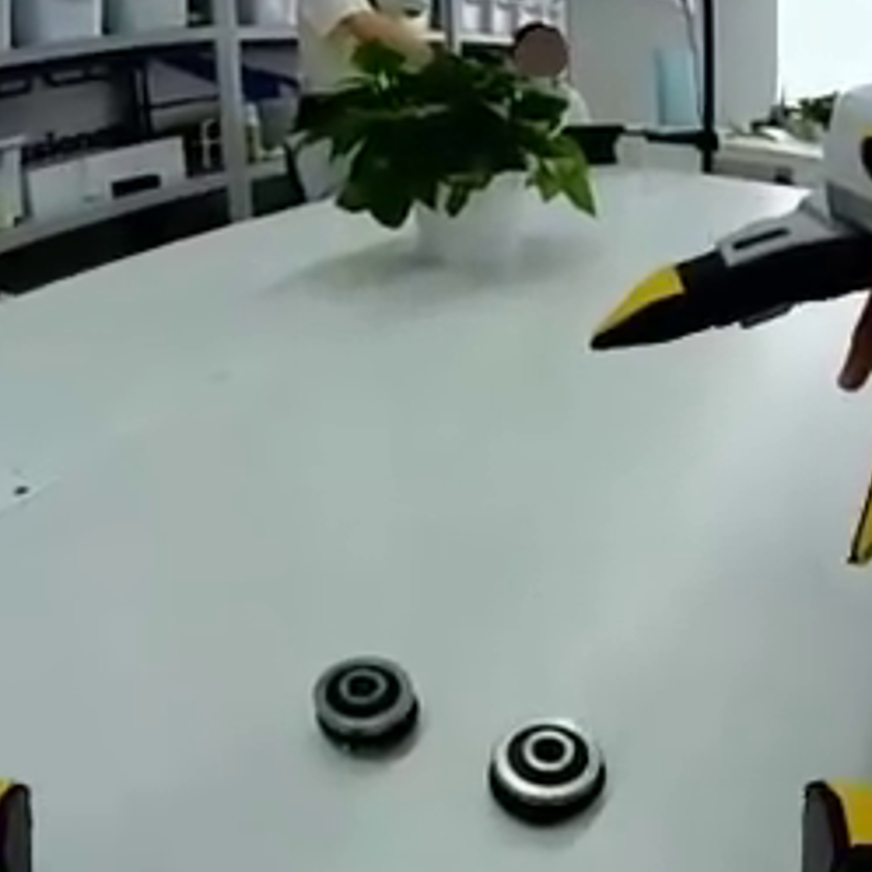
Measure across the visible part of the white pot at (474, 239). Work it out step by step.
True size ≈ 15.3 cm
Opposite edges: (424, 252), (531, 209)
Size in the image = sqrt((531 - 424)^2 + (252 - 209)^2) = 115 px
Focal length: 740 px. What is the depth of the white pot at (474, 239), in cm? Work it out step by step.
Depth = focal length * true size / size in the image = 740 * 15.3 / 115 = 98.5 cm
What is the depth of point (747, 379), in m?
0.611
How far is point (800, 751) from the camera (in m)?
0.272
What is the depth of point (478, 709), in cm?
30.9
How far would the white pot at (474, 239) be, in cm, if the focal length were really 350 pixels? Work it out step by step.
Depth = focal length * true size / size in the image = 350 * 15.3 / 115 = 46.6 cm
